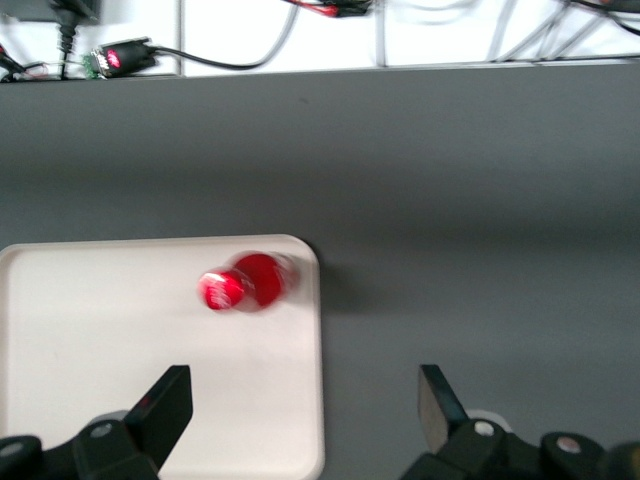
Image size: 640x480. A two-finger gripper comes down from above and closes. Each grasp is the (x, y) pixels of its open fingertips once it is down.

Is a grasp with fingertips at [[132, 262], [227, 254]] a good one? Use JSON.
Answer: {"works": false, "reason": "slips"}

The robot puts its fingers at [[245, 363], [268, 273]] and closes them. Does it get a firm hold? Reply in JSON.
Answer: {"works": false, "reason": "slips"}

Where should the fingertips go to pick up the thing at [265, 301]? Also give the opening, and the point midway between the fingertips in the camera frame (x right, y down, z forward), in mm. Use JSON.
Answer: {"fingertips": [[240, 254], [252, 323]], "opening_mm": 59, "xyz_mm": [-66, 40, 325]}

